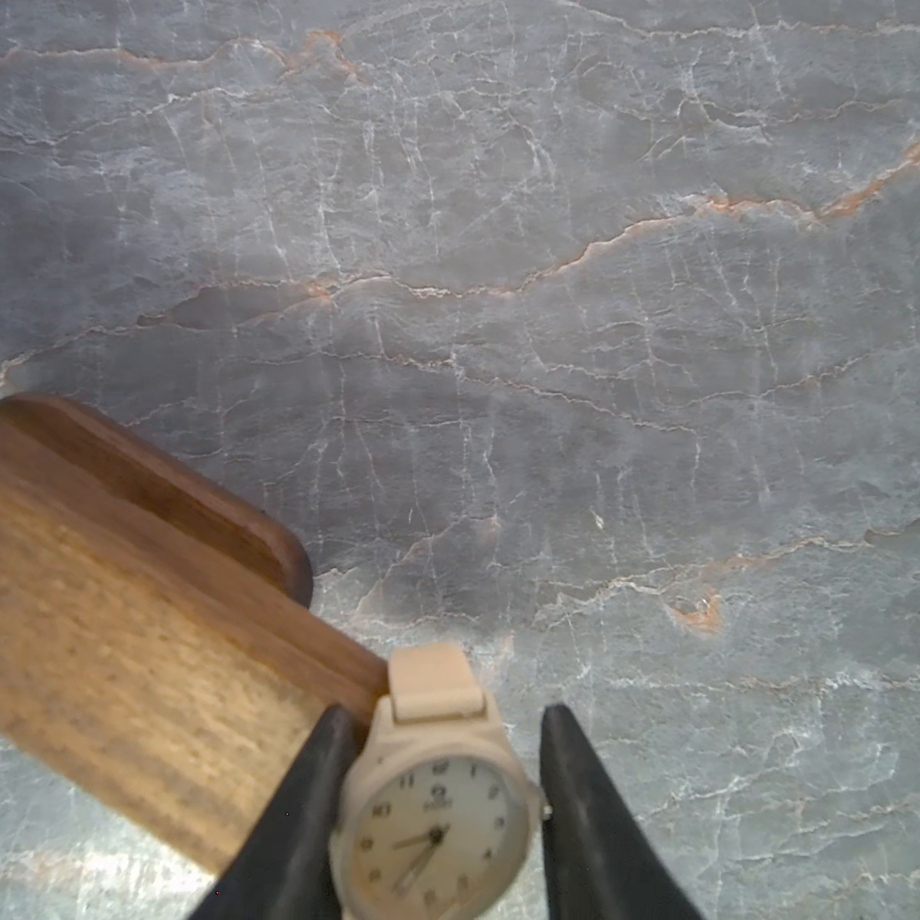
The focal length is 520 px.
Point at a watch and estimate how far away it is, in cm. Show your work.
Position in the image: (435, 828)
Edges: (348, 770), (542, 814)
Span in pixels = sqrt((542 - 348)^2 + (814 - 770)^2) = 199 px
Physical span: about 2.9 cm
Distance = focal length * physical span / span in pixels = 520 * 2.9 / 199 = 7.6 cm
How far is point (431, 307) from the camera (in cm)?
19.8
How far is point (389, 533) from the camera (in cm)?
18.8
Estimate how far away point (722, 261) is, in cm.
20.2
